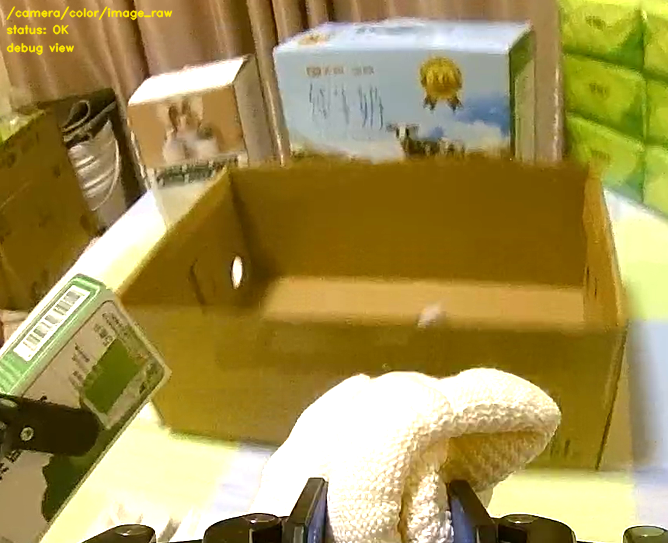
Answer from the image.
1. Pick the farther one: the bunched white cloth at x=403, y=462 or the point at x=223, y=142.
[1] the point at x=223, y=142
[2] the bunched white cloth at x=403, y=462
[1]
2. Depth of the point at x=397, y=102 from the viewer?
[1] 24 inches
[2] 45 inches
[1]
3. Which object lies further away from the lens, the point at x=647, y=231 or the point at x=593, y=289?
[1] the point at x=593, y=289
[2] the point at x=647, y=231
[2]
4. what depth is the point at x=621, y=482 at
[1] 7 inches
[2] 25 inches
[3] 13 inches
[3]
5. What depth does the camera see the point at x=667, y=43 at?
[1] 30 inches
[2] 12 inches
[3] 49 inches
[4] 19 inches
[4]
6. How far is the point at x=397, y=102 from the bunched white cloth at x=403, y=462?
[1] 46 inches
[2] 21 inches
[2]
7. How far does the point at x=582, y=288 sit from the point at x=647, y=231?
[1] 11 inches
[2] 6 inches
[2]
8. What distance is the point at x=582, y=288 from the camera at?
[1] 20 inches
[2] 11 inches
[1]
